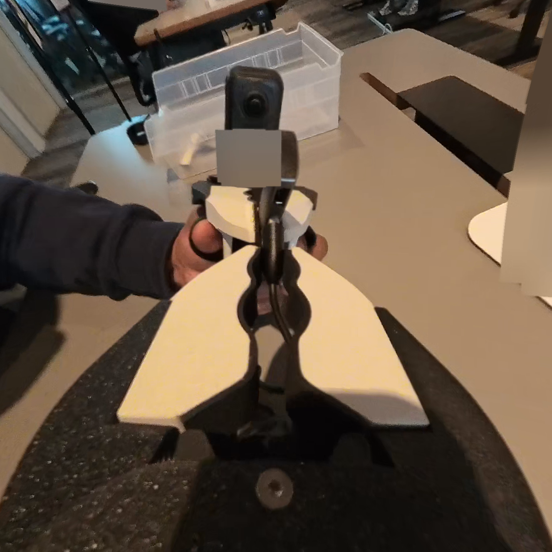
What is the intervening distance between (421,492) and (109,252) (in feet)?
1.107

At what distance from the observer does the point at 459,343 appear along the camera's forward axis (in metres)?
0.249

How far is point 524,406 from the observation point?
0.214 m

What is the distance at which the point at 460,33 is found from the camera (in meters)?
2.461

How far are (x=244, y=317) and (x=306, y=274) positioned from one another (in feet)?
0.097

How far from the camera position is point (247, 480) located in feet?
0.168

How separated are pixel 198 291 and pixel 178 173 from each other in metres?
0.438

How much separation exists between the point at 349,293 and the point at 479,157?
0.382 m

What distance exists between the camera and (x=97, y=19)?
1.584 m

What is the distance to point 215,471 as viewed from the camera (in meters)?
0.052

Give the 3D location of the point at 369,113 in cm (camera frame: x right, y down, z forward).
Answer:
(14.9, -26.0, 49.4)

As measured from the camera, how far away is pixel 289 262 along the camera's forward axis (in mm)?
119

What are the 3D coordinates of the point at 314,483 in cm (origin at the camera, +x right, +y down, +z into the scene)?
(0.6, 3.4, 5.1)

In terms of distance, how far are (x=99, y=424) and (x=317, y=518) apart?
0.044 metres

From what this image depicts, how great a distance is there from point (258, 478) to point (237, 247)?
0.146m

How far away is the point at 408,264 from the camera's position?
30.4 cm

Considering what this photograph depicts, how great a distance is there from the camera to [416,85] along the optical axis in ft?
1.689

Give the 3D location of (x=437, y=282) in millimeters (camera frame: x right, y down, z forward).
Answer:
(147, 6, 286)
